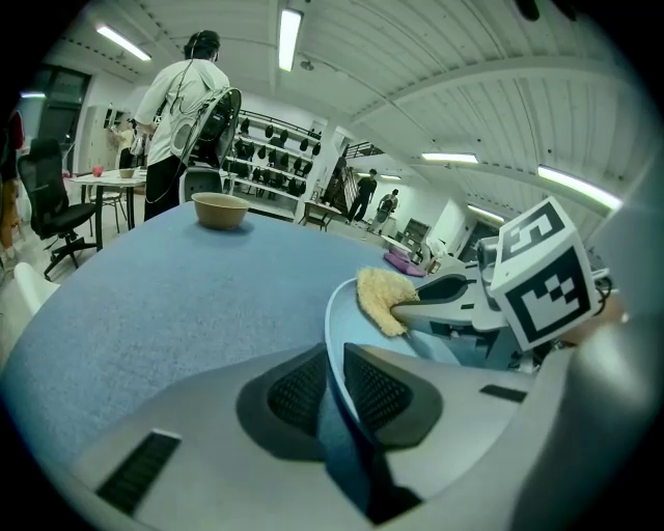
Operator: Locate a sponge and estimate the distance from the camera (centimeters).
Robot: (381, 297), 19 centimetres
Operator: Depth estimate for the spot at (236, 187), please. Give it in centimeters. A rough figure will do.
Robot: The distance from the camera to the spot at (236, 187) is 285 centimetres.
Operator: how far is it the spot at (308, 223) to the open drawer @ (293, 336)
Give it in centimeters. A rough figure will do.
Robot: The camera can't see the open drawer from here.
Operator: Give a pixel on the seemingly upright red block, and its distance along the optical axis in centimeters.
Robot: I can't spot any seemingly upright red block.
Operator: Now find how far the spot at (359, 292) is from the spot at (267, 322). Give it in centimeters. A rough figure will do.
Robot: The distance from the spot at (267, 322) to the spot at (359, 292) is 11 centimetres.
